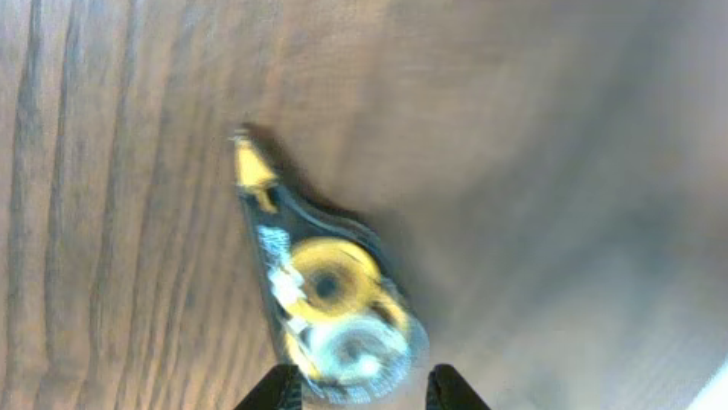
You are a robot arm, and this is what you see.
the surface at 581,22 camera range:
13.3 cm
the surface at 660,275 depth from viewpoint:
18.7 cm
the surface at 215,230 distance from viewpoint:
14.0 cm
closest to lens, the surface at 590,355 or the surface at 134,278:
The surface at 134,278
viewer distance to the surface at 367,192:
14.4 cm
